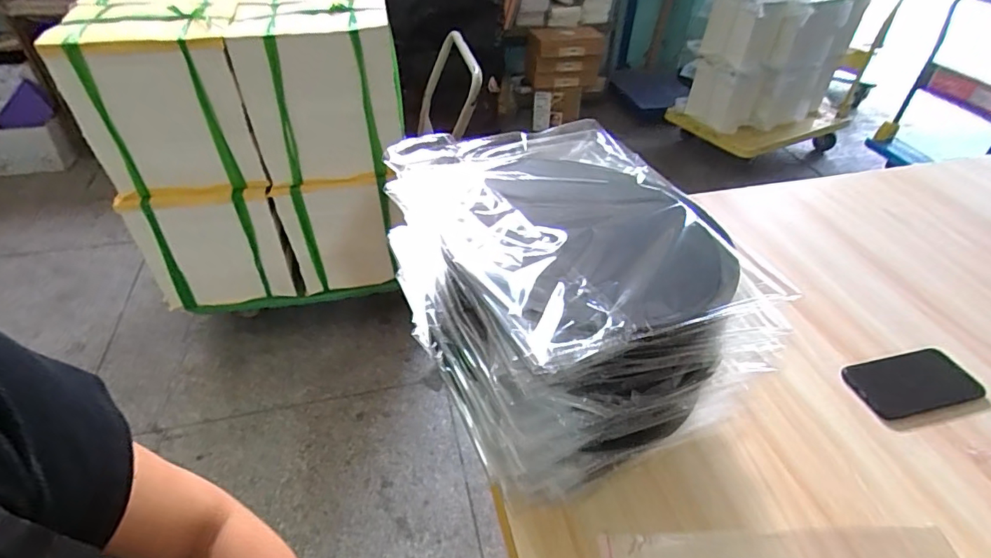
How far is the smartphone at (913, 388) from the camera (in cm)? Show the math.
Opposite edges: (841, 371), (985, 396)
Real size parallel to the image plane ≈ 17.9 cm
Size in pixels = √((985 − 841)² + (396 − 371)²) = 146 px
Focal length ≈ 510 px
Depth = focal length × real size / size in pixels = 510 × 17.9 / 146 = 62.5 cm
